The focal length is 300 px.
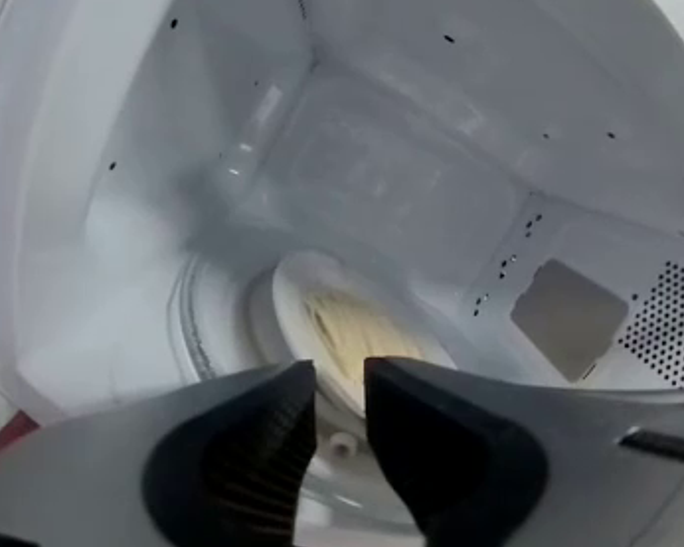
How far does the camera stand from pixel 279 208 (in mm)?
296

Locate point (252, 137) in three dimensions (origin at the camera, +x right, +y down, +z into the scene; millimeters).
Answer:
(-79, -117, 232)

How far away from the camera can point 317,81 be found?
24.2cm

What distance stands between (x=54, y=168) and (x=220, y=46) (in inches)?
4.08

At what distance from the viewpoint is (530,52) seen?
0.104m

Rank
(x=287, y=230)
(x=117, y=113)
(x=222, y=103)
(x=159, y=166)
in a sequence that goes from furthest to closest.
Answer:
(x=287, y=230) → (x=222, y=103) → (x=159, y=166) → (x=117, y=113)

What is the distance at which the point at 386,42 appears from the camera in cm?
15.8

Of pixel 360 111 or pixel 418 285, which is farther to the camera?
pixel 418 285

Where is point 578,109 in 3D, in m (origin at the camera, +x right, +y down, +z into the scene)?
(0.136, -0.086, 0.126)

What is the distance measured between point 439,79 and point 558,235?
179 mm

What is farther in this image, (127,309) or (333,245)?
(333,245)

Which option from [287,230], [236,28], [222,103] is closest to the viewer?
[236,28]

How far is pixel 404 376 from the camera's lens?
0.091 metres

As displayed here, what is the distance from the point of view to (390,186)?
11.57 inches

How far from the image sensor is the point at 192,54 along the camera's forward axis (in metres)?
0.096

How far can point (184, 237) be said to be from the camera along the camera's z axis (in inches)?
6.75

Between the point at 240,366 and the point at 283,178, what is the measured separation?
0.212 m

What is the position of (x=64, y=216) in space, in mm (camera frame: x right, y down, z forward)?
(-76, -12, 62)

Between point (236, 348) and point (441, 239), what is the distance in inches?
10.02

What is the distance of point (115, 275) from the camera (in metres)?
0.111

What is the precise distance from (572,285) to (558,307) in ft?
0.068

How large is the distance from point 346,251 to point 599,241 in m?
0.235

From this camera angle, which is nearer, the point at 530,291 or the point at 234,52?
the point at 234,52
